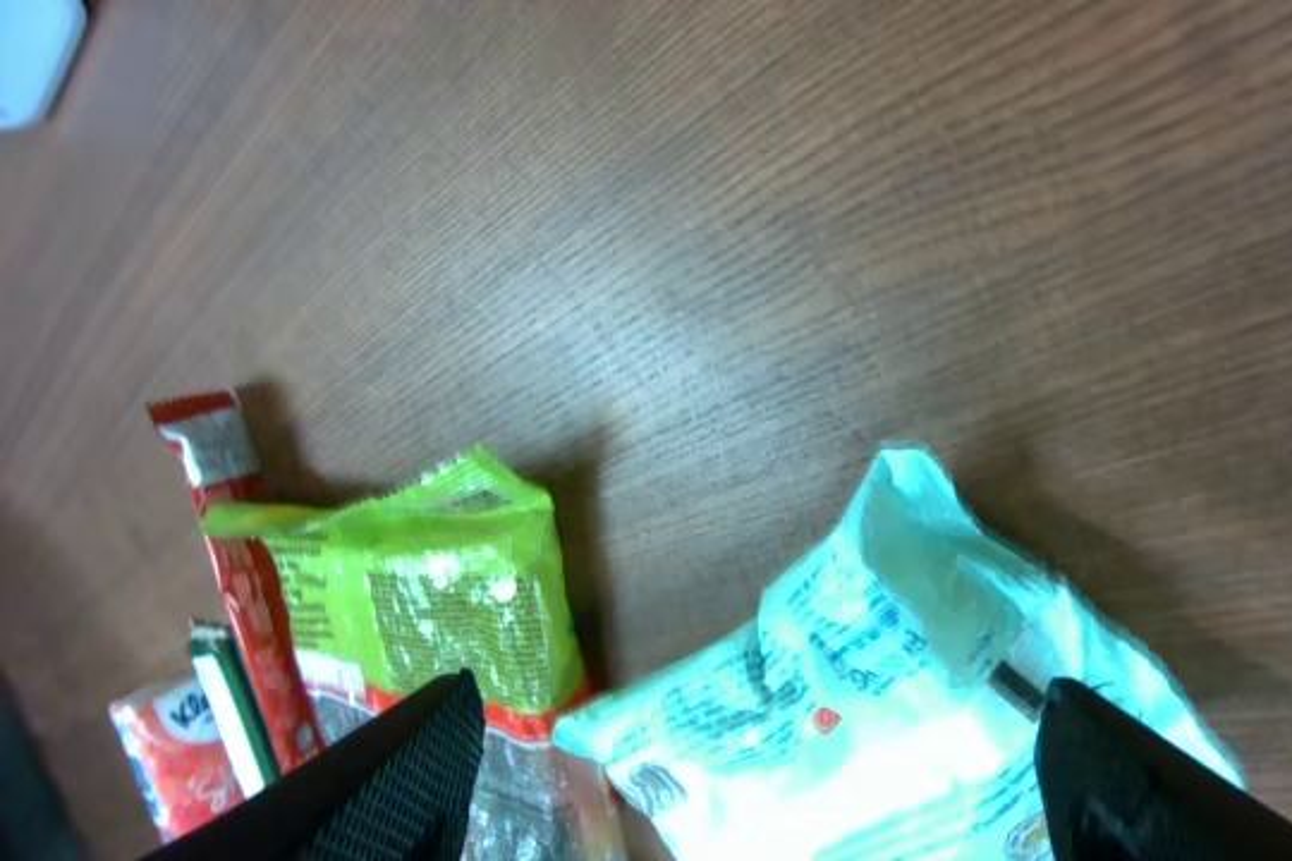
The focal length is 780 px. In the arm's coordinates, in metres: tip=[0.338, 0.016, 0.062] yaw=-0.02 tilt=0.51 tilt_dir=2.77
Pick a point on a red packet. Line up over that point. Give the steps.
Red packet: pixel (199, 422)
Going straight down, the gripper lands at: (931, 513)
Gap right in the picture ≈ -0.248 m
Gap up in the picture ≈ -0.007 m, after correcting for the viewing angle (in raw pixels, the point is above the landing spot)
Picture right, in the arm's axes = (cos(yaw), sin(yaw)) = (cos(-0.02), sin(-0.02)) = (1.000, -0.020)
Picture up, in the arm's axes = (-sin(yaw), cos(yaw)) = (0.020, 1.000)
Move = gap right × picture right + gap up × picture up = -0.248 × (1.000, -0.020) + (-0.007) × (0.020, 1.000) = (-0.248, -0.002) m
New position = tip + move = (0.338, 0.016) + (-0.248, -0.002) = (0.090, 0.014) m
Length of the move = √((-0.248)² + (-0.002)²) = 0.248 m
Lined up before the move (within 0.02 m)? 0.248 ≥ 0.02, so no
